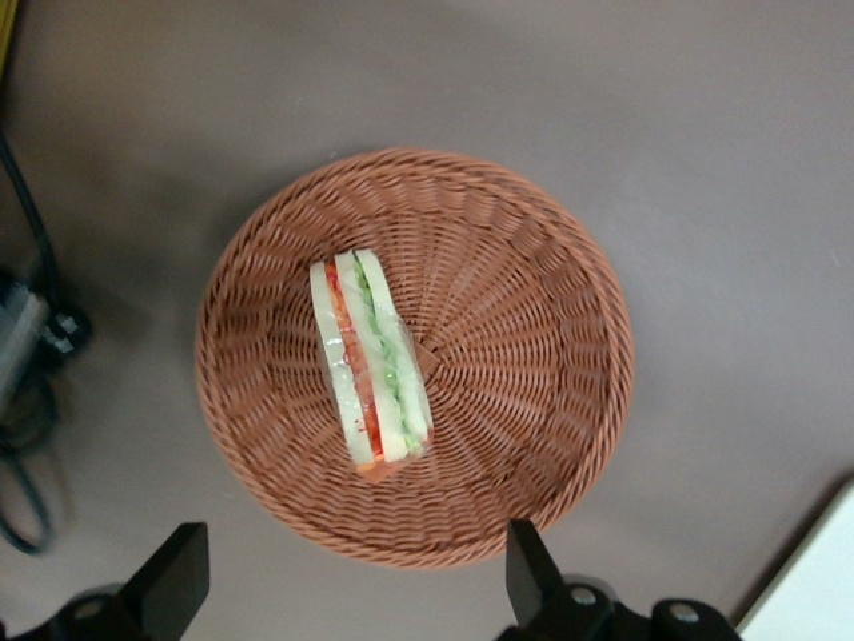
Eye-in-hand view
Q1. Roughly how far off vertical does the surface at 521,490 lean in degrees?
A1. 31°

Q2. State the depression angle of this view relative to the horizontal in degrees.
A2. 78°

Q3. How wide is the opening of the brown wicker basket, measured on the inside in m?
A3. 0.271 m

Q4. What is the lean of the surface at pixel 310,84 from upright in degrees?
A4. 90°

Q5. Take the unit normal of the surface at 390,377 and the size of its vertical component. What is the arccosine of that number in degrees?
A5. 46°

